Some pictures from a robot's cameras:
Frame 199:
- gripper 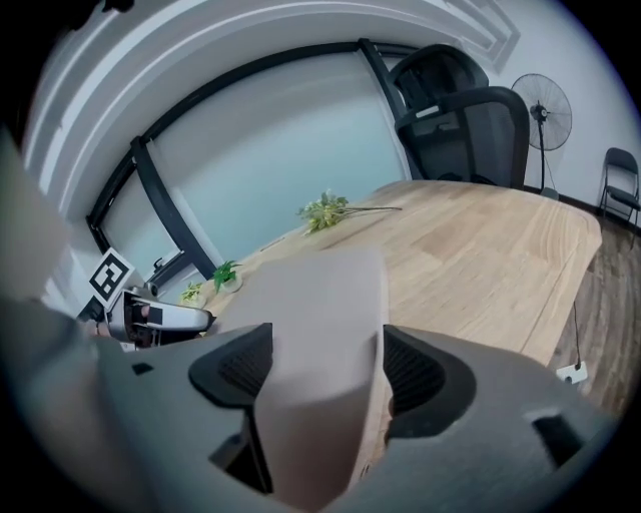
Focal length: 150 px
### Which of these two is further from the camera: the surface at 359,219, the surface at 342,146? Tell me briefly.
The more distant is the surface at 342,146.

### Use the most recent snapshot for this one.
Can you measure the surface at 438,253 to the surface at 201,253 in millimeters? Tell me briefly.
It's about 1200mm.

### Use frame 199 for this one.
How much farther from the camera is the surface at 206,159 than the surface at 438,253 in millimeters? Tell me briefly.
The surface at 206,159 is farther by 505mm.

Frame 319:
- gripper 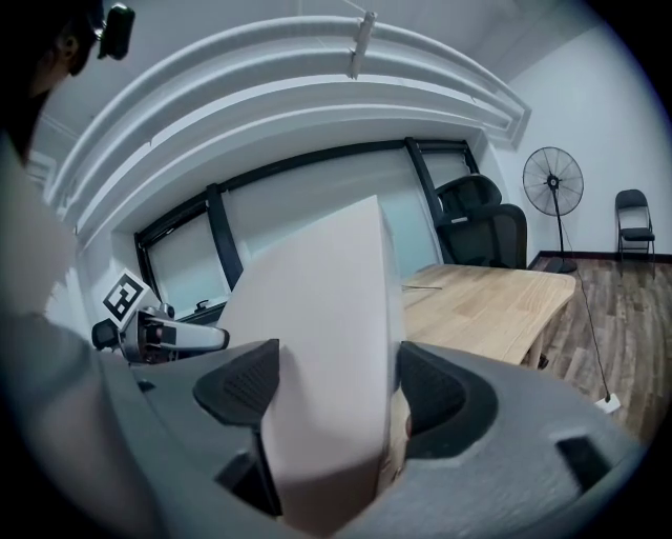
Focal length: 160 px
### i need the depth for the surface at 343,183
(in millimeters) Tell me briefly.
The surface at 343,183 sits about 1165mm away.

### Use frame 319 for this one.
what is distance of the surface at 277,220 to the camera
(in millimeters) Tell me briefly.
Its depth is about 1105mm.

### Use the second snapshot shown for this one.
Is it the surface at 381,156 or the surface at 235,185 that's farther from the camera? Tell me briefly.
That's the surface at 381,156.

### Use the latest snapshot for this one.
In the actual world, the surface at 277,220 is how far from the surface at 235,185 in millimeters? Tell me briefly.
Close to 435mm.

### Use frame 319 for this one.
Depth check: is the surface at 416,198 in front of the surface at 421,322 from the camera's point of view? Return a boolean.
False

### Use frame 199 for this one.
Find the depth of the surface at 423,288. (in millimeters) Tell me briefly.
173mm or so.

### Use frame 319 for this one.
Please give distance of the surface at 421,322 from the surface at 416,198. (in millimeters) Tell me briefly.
Roughly 1221mm in a straight line.

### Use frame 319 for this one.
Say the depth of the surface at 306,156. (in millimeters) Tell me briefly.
About 1057mm from the camera.

